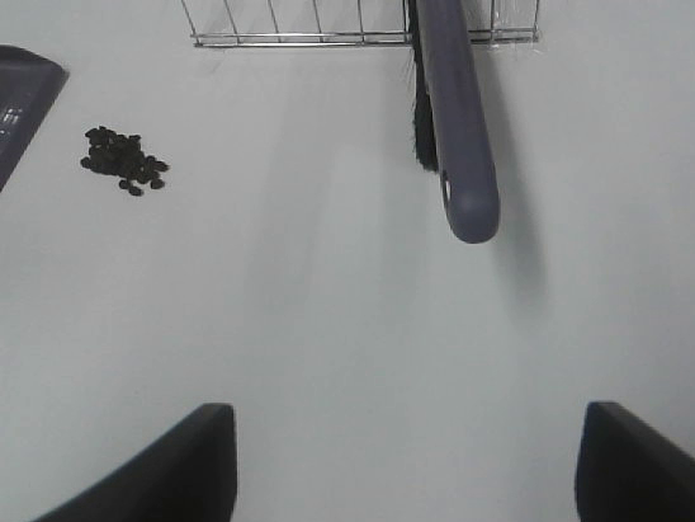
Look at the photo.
How much more must the gripper move forward for its fingers to be level with the brush handle @ <450, 114>, in inches?
~9.4 inches.
how much up/down does the arm need to go, in the tool frame, to face the brush handle @ <450, 114> straight on
(in inches)
Up by 1.4 inches.
For the next grasp on the brush handle @ <450, 114>, shift left or shift right?
Right.
